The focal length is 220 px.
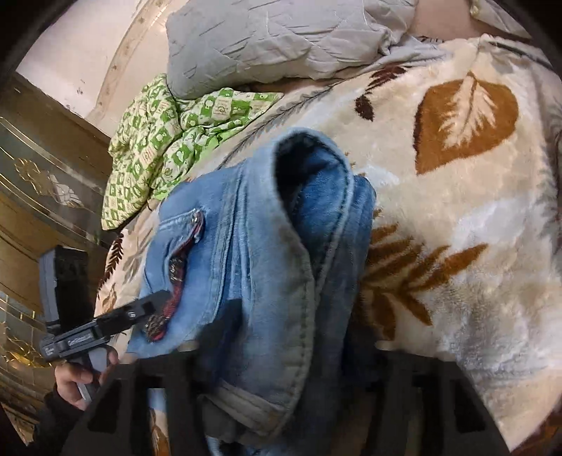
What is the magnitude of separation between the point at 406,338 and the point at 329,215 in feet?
0.241

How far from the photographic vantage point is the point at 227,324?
0.090 meters

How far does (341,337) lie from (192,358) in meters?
0.063

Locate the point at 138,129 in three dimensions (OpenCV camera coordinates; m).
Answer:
(-0.405, -0.327, 0.432)

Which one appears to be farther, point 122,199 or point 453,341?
point 122,199

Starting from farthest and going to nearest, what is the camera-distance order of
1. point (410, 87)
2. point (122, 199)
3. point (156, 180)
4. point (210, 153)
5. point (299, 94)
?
point (122, 199) > point (156, 180) > point (210, 153) > point (299, 94) > point (410, 87)

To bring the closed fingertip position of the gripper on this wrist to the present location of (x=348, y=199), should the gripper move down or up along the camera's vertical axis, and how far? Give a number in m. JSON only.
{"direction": "up", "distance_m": 0.058}

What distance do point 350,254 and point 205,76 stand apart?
1.407 feet

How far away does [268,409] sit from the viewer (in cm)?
6.6

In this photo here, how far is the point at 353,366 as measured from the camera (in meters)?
0.075

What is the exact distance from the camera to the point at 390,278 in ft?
0.359

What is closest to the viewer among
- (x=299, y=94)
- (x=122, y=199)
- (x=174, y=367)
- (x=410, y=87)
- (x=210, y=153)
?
(x=174, y=367)

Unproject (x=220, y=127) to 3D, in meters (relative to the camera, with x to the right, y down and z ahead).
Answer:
(-0.123, -0.230, 0.355)

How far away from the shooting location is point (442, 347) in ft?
0.247

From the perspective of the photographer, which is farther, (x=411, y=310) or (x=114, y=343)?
(x=114, y=343)

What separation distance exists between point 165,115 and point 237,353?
502 mm

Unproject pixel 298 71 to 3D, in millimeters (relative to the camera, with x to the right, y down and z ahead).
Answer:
(22, -268, 248)

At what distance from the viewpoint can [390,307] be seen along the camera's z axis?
0.103 m

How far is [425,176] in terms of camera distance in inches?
4.69

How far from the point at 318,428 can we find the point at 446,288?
0.307 feet

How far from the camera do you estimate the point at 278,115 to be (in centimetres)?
27.7

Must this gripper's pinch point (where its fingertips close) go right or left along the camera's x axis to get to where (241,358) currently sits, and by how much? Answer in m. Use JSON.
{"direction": "left", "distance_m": 0.019}

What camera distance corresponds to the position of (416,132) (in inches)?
5.27

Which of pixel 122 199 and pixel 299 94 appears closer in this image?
pixel 299 94

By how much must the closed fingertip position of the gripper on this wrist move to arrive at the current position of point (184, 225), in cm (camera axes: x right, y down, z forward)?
(-7.3, -5.3, 1.6)

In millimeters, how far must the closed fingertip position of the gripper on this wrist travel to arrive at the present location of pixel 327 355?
52

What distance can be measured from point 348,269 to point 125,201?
631 mm
